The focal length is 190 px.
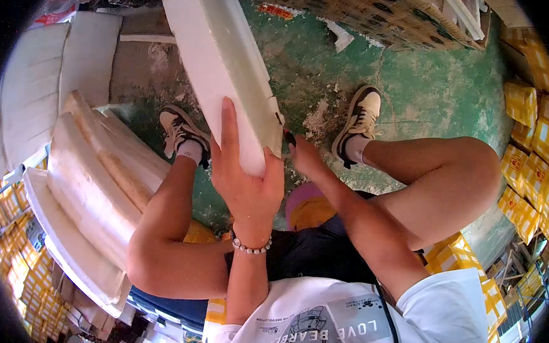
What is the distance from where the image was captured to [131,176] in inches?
17.73

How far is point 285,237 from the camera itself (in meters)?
0.47

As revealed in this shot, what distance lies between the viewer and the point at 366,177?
2.327ft

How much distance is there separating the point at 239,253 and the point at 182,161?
0.36 m

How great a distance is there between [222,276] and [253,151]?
11.79 inches

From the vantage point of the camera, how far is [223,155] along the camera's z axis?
0.22 metres

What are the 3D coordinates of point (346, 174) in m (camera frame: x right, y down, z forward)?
(0.276, 0.011, 0.714)

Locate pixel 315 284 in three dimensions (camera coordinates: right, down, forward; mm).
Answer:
(78, 216, 322)

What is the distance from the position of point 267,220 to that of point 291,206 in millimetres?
512

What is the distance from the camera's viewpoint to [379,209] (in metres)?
0.33

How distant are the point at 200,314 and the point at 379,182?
115.5cm

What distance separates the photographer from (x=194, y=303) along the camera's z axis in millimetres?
787

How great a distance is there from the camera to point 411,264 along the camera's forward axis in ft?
0.73

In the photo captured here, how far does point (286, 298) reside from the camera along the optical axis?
31.2cm

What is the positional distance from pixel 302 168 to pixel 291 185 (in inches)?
11.34

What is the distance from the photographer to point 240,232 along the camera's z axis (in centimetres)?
27.7

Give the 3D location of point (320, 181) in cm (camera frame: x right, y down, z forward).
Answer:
(10.4, 2.2, 42.8)

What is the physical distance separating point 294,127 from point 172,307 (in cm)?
121.2
